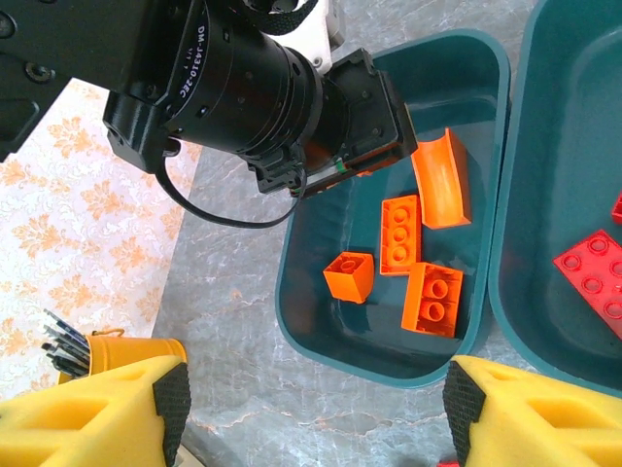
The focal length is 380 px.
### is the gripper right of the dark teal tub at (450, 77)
no

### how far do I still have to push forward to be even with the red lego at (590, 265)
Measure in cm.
11.7 cm

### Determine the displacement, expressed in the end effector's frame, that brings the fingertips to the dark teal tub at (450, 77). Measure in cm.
right: 10.8 cm, up: 5.0 cm, forward: 25.6 cm

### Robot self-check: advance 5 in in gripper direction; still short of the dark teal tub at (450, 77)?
yes

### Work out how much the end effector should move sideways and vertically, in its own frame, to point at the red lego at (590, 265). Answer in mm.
right: 157 mm, down: 40 mm

